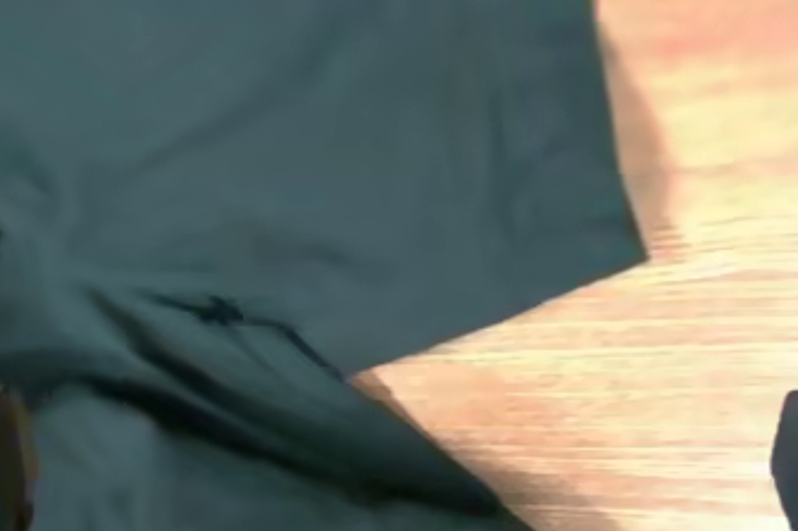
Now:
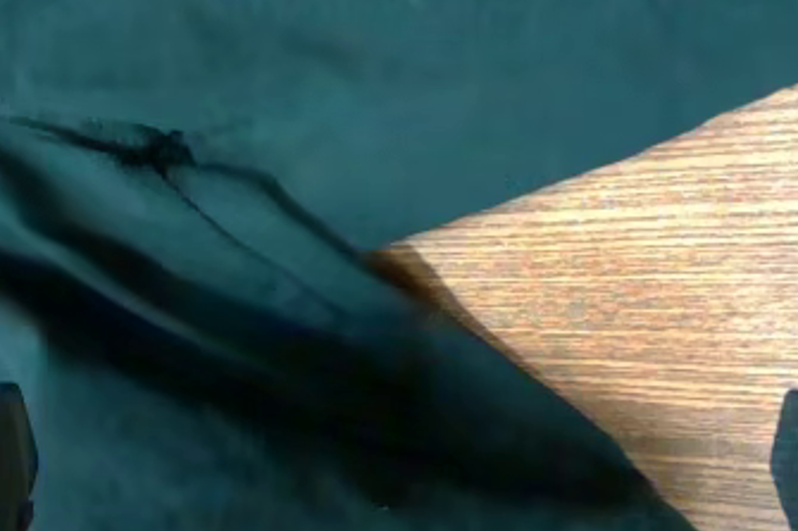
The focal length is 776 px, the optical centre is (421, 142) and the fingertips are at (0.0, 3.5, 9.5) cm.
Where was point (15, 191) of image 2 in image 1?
[124, 331]
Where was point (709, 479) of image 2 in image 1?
[553, 519]
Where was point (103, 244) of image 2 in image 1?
[180, 365]
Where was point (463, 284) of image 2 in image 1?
[407, 398]
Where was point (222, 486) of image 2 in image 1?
[268, 505]
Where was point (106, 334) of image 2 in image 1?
[187, 420]
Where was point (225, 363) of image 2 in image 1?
[258, 439]
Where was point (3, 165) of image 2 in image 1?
[117, 316]
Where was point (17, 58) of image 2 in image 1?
[130, 250]
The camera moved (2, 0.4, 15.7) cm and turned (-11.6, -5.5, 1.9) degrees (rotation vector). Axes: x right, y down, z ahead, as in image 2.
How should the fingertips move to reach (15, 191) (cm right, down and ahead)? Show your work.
Match in image 1: (124, 331)
Lens distortion: small
Without the rotation = (124, 331) rotated by (11.6, 5.5, -1.9) degrees = (217, 175)
Shift in x = 217 - 15 = 202 px
Pixels from centre = 217 - 421 = -204 px
Depth = (focal length × move right - pixels from centre × move ahead) / shift = (776 × 2 - (-204) × 15.7) / 202 = (1552 - (-3202.8)) / 202 = 4754.8 / 202 = 23.5 cm
Right of the camera = (x - centre x) × depth / focal length = (15 - 421) × 23.5 / 776 = -12.3 cm
Down from the camera = (y - centre y) × depth / focal length = (191 - 142) × 23.5 / 776 = 1.5 cm
From the fingertips = (right, down, depth) - fingertips = (-12.3, 1.5, 23.5) - (0.0, 3.5, 9.5) = (-12.3, -2.0, 14.0) cm
Between the fingers? no
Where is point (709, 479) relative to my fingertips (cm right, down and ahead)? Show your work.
Match in image 1: (553, 519)
Lens distortion: small
Without the rotation = (553, 519) rotated by (11.6, 5.5, -1.9) degrees = (628, 340)
Shift in y = 340 - 479 = -139 px
Pixels from centre = 340 - 142 = 198 px
Depth = (focal length × move down - pixels from centre × move ahead) / shift = (776 × 0.4 - 198 × 15.7) / (-139) = (310.4 - 3108.6) / (-139) = -2798.2 / (-139) = 20.1 cm
Right of the camera = (x - centre x) × depth / focal length = (709 - 421) × 20.1 / 776 = 7.5 cm
Down from the camera = (y - centre y) × depth / focal length = (479 - 142) × 20.1 / 776 = 8.7 cm
From the fingertips = (right, down, depth) - fingertips = (7.5, 8.7, 20.1) - (0.0, 3.5, 9.5) = (7.5, 5.2, 10.6) cm
Between the fingers? no
